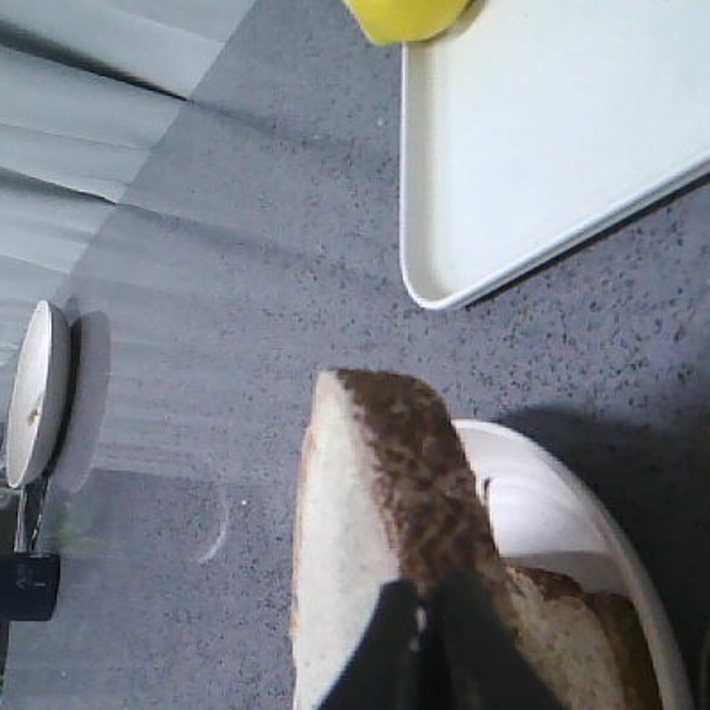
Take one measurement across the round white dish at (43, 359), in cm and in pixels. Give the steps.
True size ≈ 20.2 cm
Edges: (22, 485), (55, 307)
Size in pixels = √((55 - 22)² + (485 - 307)²) = 181 px
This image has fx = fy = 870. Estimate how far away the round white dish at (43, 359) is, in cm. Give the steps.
Depth = focal length · true size / size in pixels = 870 · 20.2 / 181 = 97.1 cm
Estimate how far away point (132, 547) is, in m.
0.69
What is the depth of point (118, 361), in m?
0.82
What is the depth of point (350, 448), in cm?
15.2
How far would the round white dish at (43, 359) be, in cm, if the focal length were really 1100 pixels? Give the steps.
Depth = focal length · true size / size in pixels = 1100 · 20.2 / 181 = 122.8 cm
